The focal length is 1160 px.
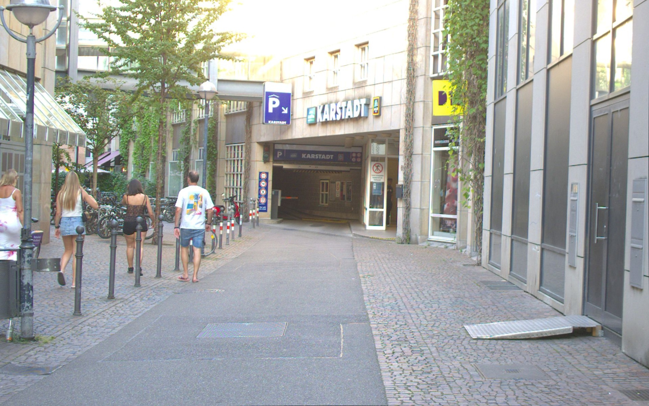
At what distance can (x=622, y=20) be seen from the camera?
1170 centimetres

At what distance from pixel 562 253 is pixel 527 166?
12.4 ft

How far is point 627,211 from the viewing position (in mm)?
11424

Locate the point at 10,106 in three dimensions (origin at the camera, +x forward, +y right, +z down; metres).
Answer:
(21.11, -5.69, -1.68)

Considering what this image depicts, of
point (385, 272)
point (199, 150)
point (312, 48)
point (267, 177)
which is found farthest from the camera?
point (199, 150)

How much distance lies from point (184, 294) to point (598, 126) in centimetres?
670

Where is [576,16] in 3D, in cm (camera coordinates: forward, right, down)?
(1448, 318, -227)

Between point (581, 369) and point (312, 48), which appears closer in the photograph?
point (581, 369)

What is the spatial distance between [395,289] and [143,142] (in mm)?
55207

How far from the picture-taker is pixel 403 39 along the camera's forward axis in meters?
34.0

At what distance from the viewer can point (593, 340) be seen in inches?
456

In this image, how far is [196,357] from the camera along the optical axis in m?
10.6

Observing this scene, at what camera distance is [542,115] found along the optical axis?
54.8 feet

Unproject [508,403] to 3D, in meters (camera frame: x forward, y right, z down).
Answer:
(8.26, 1.33, 1.45)

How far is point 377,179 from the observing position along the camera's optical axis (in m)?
42.9

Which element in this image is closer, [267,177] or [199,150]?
[267,177]

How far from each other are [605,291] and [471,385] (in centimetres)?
383

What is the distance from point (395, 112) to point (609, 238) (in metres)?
22.9

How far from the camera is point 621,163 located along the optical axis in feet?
37.7

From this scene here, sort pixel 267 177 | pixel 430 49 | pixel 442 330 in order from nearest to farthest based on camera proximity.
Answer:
pixel 442 330 → pixel 430 49 → pixel 267 177

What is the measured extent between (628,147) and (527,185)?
6980mm

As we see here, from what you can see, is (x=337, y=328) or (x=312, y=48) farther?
(x=312, y=48)

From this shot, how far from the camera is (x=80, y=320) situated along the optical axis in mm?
13372
